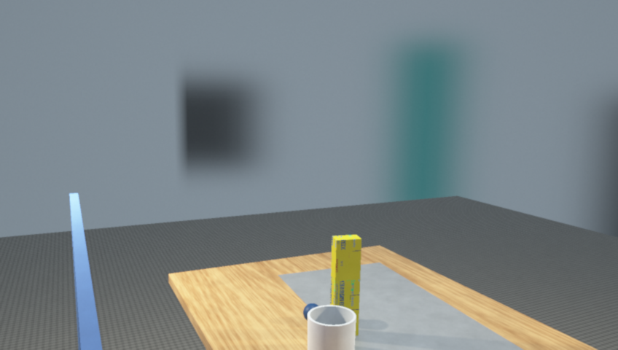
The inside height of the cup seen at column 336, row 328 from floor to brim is 8.3 cm.
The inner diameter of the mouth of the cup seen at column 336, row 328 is 8.9 cm.
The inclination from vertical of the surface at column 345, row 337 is 1°.
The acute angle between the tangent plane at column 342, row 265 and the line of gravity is 0°.
